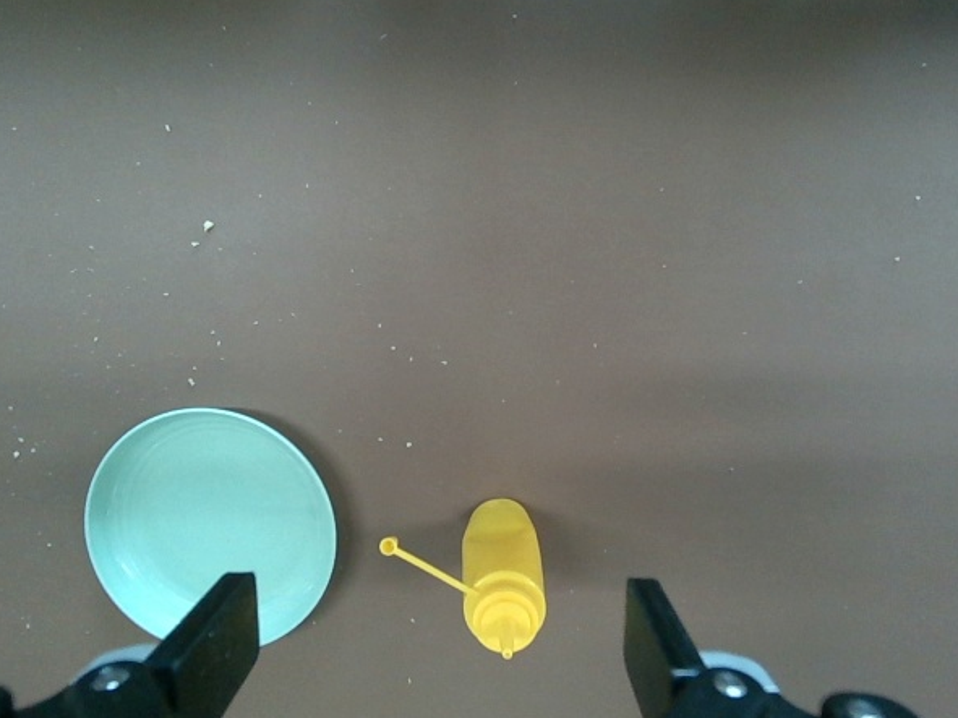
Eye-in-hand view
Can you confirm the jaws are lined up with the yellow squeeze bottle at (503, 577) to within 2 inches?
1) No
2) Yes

1

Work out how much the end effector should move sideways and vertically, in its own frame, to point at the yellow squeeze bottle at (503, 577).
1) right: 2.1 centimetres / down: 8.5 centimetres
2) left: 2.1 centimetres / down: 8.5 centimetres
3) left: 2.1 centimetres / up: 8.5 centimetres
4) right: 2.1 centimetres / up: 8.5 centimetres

1

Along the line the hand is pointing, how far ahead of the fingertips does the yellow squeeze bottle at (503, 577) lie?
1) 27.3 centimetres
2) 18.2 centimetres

2

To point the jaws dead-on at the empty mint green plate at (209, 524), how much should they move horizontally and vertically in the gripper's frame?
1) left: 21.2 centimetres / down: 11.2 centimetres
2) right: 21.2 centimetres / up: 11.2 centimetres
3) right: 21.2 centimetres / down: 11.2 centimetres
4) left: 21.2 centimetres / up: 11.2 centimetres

1

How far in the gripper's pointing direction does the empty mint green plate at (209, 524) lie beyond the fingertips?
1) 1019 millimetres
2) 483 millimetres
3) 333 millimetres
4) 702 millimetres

3

